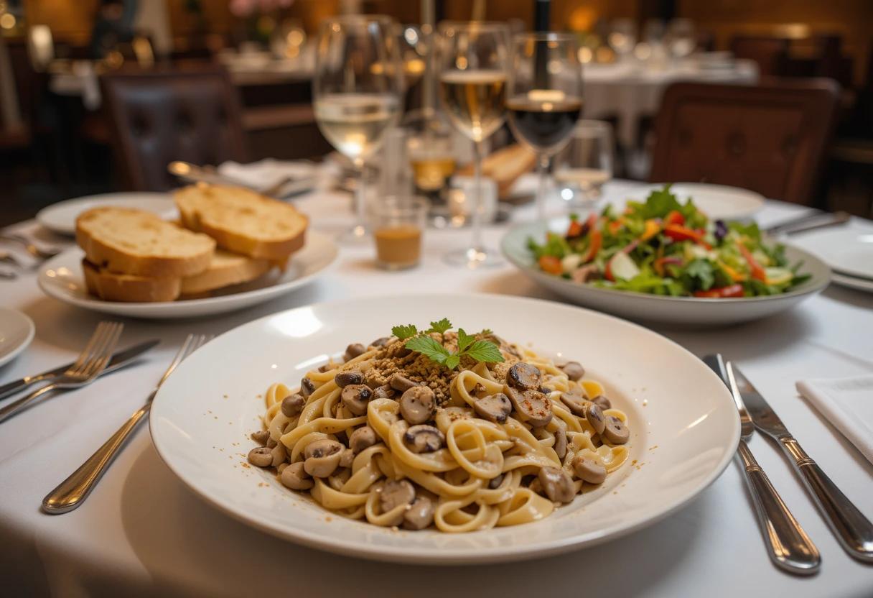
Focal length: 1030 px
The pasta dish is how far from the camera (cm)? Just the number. 52.3
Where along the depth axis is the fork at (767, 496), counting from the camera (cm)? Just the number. 50.9
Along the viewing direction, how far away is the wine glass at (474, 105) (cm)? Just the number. 87.7
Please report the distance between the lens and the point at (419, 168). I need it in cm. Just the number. 105.0
